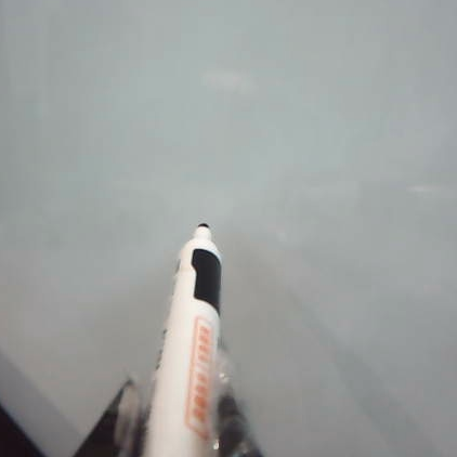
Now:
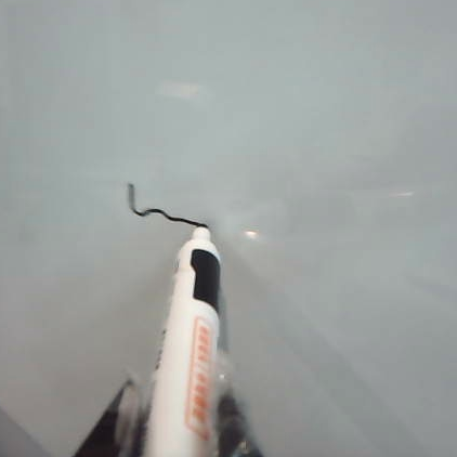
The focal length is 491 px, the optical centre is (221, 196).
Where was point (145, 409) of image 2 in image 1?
on the gripper
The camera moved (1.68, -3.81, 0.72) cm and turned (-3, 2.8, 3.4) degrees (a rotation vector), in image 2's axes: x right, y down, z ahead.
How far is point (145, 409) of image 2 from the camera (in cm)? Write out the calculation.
Match in image 1: it moves with the camera, so can't triangulate
Depth ≈ 9.3 cm
